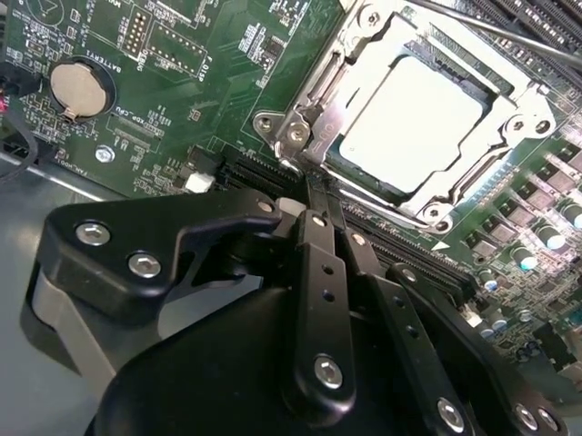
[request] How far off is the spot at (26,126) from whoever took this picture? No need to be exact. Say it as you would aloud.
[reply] thirteen centimetres
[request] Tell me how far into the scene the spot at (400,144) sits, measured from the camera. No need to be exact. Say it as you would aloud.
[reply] fourteen centimetres
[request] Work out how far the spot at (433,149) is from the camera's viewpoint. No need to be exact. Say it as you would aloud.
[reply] fourteen centimetres
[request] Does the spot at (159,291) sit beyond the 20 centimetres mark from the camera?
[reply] no
